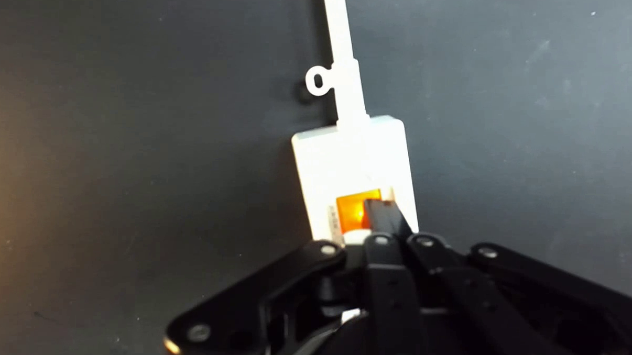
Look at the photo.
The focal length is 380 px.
> For this image, determine the depth of the spot at (x=53, y=114). Report lengths in mm. No need to be exact. Just the number.
196
> Next, the distance between the spot at (x=565, y=286) and the spot at (x=596, y=155). Report lengths in mm. No need to be exact. Just the number.
157
> From the viewpoint of this shot, is the spot at (x=596, y=155) under 100mm away?
no
> Estimate the distance from the camera to the spot at (x=565, y=286). Report lengths in mm. No need to be exact. Just the number.
104
> Could you estimate how much farther the spot at (x=72, y=328) is from the camera than the spot at (x=426, y=244)? Report lengths in mm. No need to be exact. Just the number.
96
> What distance is there between the spot at (x=251, y=62) and the spot at (x=53, y=114)? Report lengths in mm. No need to be exact. Just the number.
105
> At what distance from the camera does the spot at (x=64, y=207) appear? Report lengths in mm. No need to be exact. Just the number.
206
